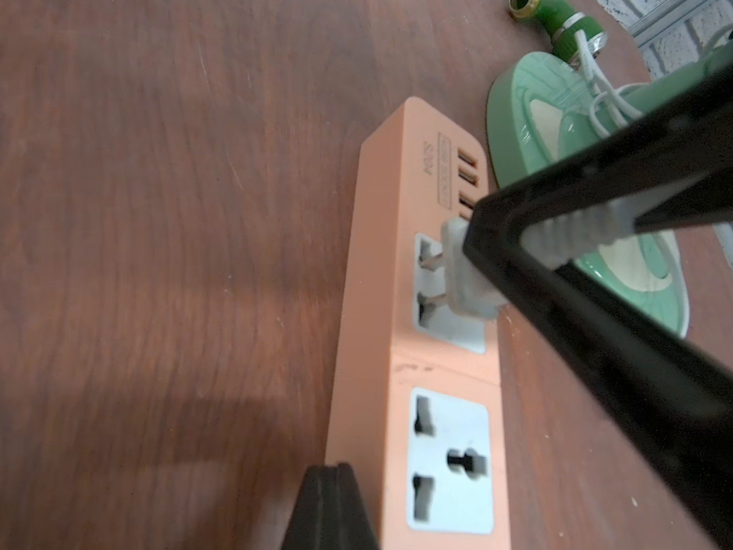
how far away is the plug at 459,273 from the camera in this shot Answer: 111 mm
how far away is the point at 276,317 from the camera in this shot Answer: 115 mm
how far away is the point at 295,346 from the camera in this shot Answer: 117 mm
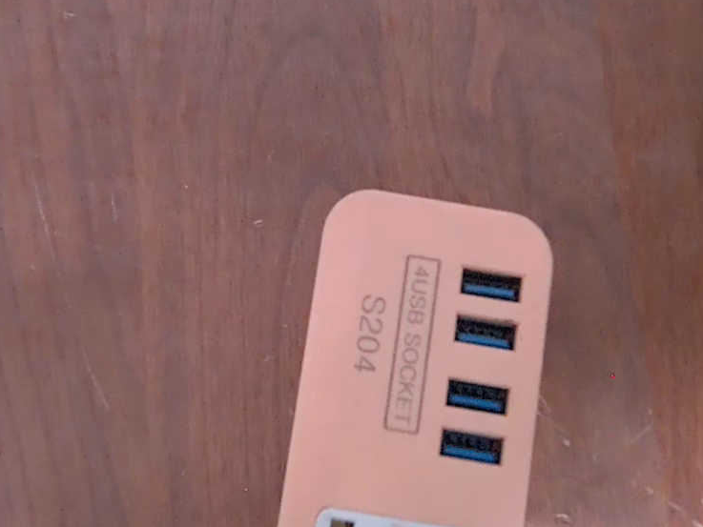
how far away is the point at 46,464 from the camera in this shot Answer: 164 mm
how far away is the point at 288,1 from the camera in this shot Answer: 185 mm
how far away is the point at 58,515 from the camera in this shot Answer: 162 mm
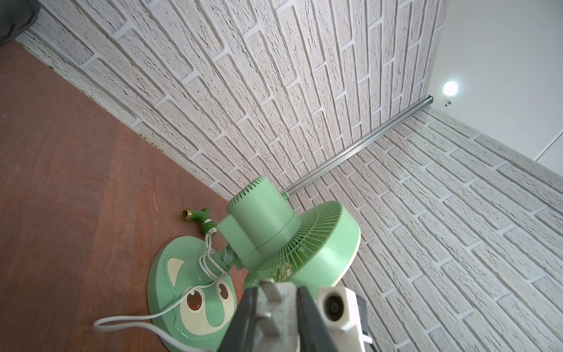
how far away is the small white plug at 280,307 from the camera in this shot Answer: 83 mm
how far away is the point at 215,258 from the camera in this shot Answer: 364 mm
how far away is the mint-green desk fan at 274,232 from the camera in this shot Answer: 310 mm
